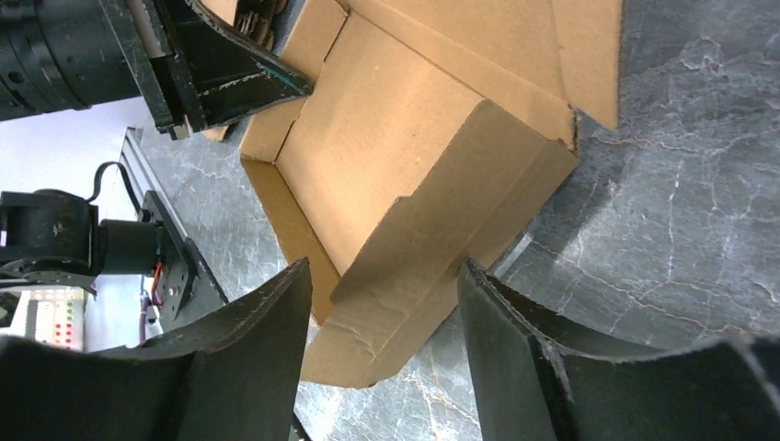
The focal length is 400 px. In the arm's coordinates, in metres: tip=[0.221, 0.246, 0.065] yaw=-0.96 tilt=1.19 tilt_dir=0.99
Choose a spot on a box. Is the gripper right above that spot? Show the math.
Box: at (407, 165)
Where the gripper would land: (383, 266)
Error right in the picture ≈ -0.030 m (as if seen from straight overhead; perspective puts the point's pixel right of the landing spot)
Error up in the picture ≈ 0.056 m
Picture right, in the arm's axes = (cos(yaw), sin(yaw)) = (cos(-0.96), sin(-0.96)) = (0.574, -0.819)
Picture up, in the arm's axes = (-sin(yaw), cos(yaw)) = (0.819, 0.574)
Move = error right × picture right + error up × picture up = -0.030 × (0.574, -0.819) + 0.056 × (0.819, 0.574) = (0.029, 0.057) m
New position = tip + move = (0.221, 0.246) + (0.029, 0.057) = (0.250, 0.303) m
Distance to move = √(0.029² + 0.057²) = 0.064 m
Lined up (within 0.02 m)? 0.064 ≥ 0.02, so no
